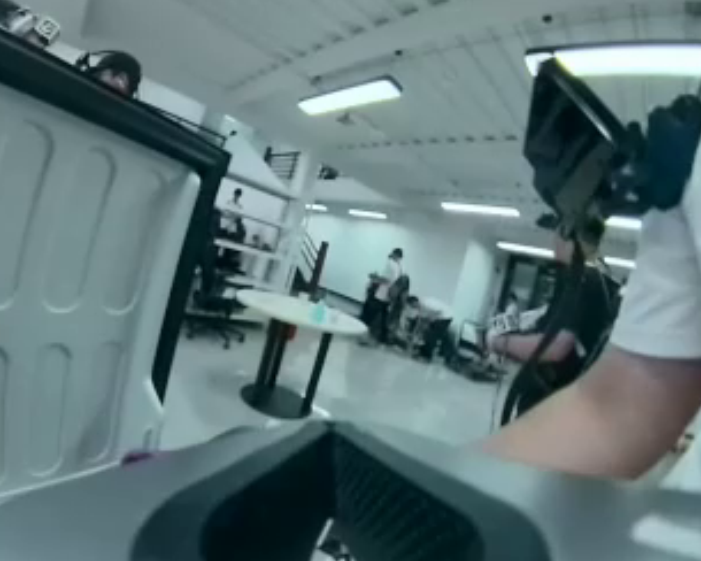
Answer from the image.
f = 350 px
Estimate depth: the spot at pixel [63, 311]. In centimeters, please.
roughly 24 centimeters
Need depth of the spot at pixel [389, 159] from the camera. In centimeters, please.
roughly 401 centimeters
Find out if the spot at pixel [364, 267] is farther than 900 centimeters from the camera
no
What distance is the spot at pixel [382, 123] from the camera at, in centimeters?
roughly 340 centimeters
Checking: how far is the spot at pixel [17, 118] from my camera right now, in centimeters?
roughly 16 centimeters
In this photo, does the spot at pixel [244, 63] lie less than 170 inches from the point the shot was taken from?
yes
